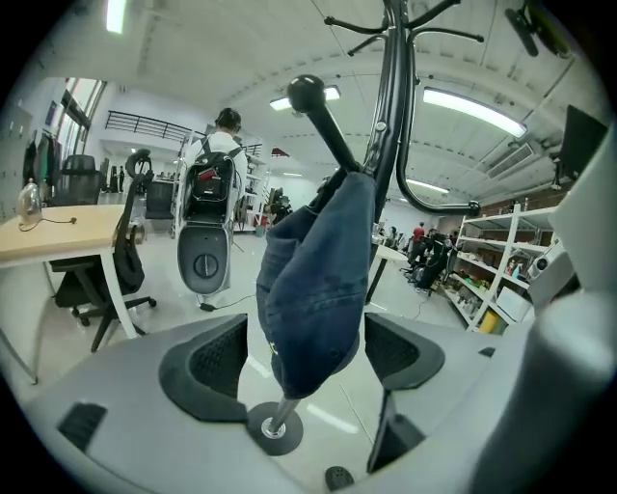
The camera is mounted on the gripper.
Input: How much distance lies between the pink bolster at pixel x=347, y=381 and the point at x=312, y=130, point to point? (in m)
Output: No pink bolster in view, so I can't say.
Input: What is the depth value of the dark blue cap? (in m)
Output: 0.09 m
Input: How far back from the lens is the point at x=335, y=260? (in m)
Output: 0.09 m
